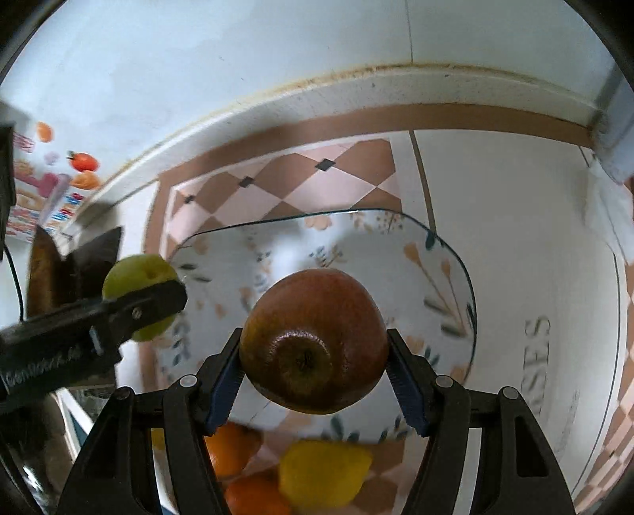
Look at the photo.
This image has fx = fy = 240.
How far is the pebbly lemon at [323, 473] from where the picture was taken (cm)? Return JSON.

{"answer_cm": 11.4}

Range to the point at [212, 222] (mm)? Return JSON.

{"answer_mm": 226}

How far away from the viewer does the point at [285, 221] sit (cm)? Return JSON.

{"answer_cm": 18.2}

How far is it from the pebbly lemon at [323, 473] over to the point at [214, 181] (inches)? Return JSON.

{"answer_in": 11.0}

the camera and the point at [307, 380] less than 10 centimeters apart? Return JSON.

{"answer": true}

